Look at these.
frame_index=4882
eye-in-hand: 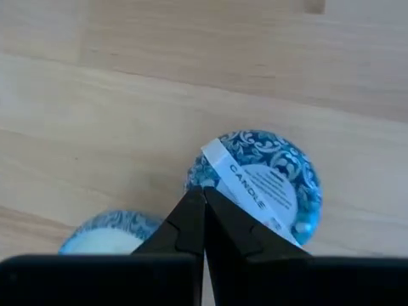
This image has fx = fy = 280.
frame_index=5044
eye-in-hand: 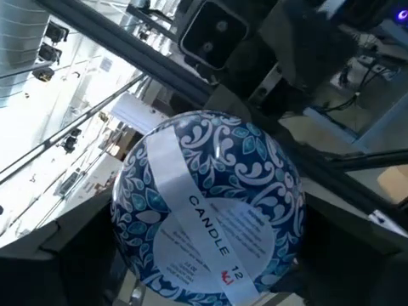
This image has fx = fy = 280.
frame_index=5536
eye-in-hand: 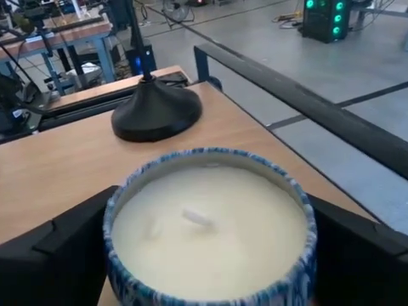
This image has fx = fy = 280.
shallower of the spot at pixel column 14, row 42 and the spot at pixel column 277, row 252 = the spot at pixel column 277, row 252
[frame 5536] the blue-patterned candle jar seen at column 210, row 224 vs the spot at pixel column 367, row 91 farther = the spot at pixel column 367, row 91
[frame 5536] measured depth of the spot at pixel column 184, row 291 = 65 millimetres
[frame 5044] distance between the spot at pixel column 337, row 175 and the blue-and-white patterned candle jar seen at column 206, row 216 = 475 millimetres
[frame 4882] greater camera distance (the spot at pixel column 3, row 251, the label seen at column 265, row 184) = the spot at pixel column 3, row 251
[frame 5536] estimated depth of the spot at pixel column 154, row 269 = 69 millimetres
